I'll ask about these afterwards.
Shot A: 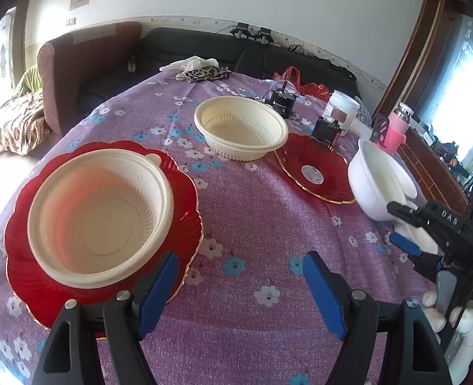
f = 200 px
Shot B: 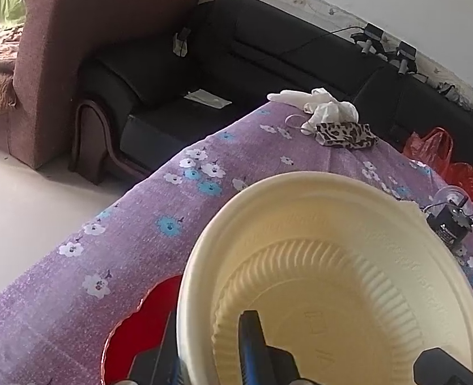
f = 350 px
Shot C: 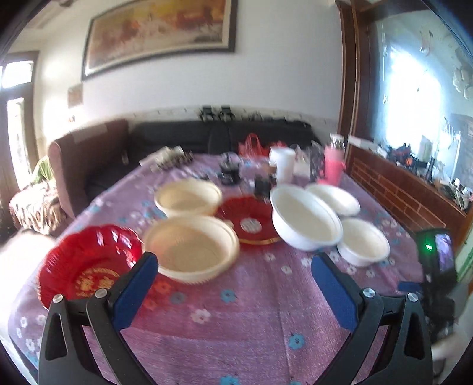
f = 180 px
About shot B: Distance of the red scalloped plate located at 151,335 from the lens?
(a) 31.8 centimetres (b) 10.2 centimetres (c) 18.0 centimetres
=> (c)
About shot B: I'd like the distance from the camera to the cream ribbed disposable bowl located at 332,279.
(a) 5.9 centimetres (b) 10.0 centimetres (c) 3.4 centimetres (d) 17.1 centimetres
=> (d)
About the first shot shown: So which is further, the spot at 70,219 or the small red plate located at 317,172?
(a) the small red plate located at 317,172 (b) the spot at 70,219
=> (a)
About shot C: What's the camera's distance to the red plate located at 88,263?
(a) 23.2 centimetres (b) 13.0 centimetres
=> (a)
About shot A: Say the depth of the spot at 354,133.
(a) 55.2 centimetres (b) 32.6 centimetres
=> (a)
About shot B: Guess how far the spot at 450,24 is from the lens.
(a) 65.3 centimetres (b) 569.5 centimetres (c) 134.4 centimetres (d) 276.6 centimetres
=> (c)
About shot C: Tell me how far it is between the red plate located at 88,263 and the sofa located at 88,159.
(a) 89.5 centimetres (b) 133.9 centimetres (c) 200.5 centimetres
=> (b)
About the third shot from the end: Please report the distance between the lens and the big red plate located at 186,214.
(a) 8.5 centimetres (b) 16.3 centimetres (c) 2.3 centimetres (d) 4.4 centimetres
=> (b)
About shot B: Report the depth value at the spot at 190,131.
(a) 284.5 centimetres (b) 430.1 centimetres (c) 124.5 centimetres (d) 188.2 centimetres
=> (c)
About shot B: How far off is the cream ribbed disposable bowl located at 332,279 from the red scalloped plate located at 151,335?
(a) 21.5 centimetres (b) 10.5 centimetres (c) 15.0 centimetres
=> (b)
